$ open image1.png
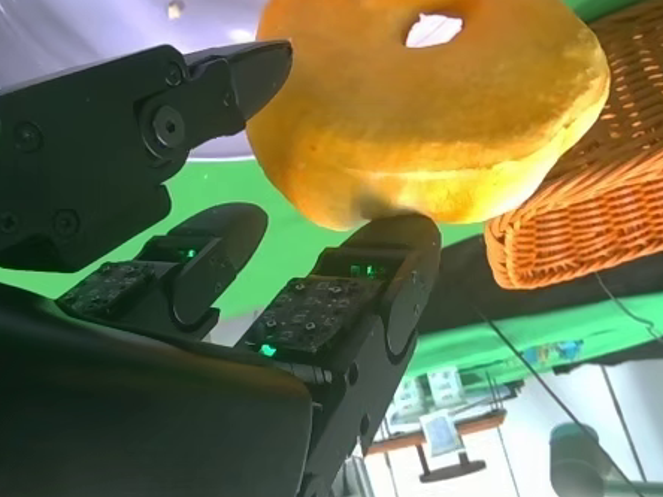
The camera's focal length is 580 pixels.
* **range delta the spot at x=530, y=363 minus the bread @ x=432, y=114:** 769mm
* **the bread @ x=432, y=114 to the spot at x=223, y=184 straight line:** 188mm
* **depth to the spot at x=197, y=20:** 202mm
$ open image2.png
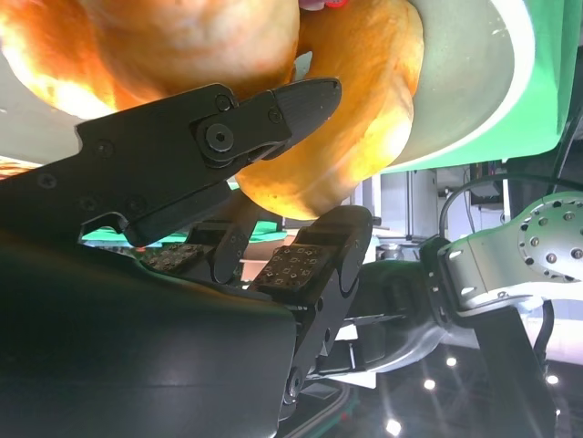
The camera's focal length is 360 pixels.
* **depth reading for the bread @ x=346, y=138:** 126mm
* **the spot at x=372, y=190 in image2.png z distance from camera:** 2192mm
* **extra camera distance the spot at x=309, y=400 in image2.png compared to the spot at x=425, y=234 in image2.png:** 1872mm
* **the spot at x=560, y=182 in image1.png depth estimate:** 226mm
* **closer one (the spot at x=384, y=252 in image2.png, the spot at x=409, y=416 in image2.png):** the spot at x=384, y=252 in image2.png
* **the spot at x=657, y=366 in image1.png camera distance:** 1699mm
